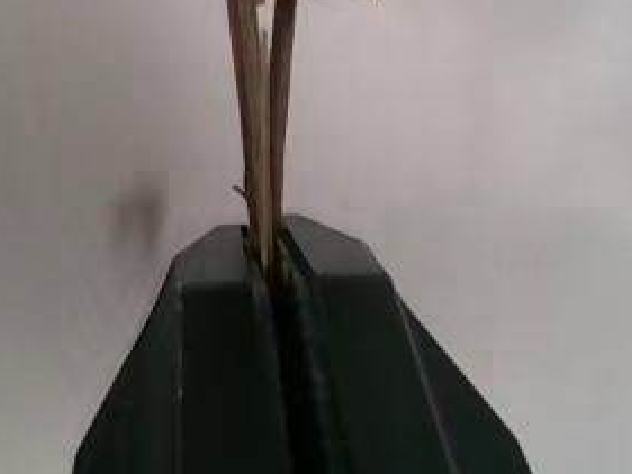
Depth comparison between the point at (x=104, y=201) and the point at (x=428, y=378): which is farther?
The point at (x=104, y=201)
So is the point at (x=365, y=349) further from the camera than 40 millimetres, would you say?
Yes
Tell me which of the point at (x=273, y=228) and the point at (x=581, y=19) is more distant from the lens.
The point at (x=581, y=19)
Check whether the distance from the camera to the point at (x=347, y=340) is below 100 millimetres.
Yes
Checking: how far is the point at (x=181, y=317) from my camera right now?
~73 millimetres
